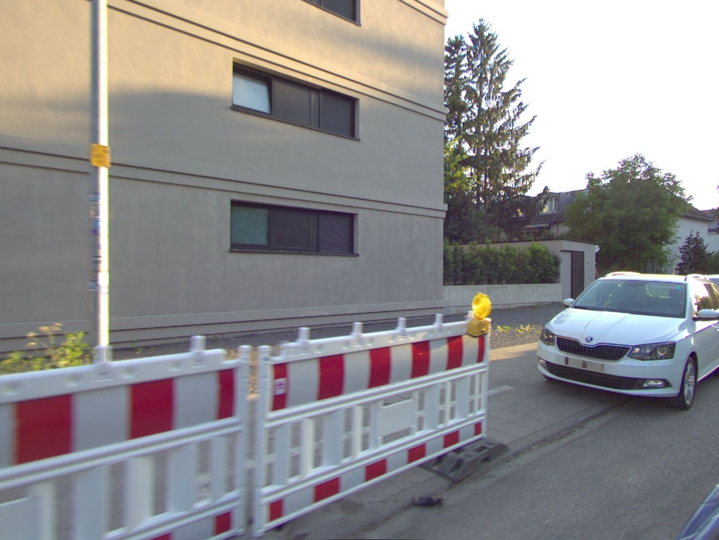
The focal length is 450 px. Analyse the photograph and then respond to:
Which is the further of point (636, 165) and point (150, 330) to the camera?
point (636, 165)

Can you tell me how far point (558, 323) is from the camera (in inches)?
221

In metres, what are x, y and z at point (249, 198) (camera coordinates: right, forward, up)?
(-2.36, 9.66, 1.48)

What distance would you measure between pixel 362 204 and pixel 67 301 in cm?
668

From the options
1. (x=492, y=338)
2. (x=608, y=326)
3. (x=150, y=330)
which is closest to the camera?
(x=608, y=326)

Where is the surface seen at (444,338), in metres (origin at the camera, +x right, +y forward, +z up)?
(1.79, 9.37, -1.38)

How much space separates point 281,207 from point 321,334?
9.65 feet

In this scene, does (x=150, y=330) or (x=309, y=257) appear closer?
(x=150, y=330)

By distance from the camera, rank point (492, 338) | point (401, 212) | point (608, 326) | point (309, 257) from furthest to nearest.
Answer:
point (401, 212) > point (309, 257) > point (492, 338) > point (608, 326)

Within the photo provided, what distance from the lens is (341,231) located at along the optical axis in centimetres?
1141

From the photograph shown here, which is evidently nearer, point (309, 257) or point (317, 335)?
point (317, 335)

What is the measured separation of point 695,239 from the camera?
1259 inches

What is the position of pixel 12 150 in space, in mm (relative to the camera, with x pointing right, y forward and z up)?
(-5446, 7162, 1799)

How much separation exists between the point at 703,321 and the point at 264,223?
26.7ft

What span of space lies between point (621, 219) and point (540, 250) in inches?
572

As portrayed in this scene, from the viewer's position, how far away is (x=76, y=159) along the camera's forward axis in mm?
7685

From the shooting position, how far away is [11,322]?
7.21 m

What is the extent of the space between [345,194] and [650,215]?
79.5 feet

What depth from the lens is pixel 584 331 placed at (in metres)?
5.21

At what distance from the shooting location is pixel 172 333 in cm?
867

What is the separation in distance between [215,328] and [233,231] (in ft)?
6.72

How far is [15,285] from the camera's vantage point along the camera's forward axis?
23.8 feet

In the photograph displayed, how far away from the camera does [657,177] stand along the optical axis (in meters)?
29.4
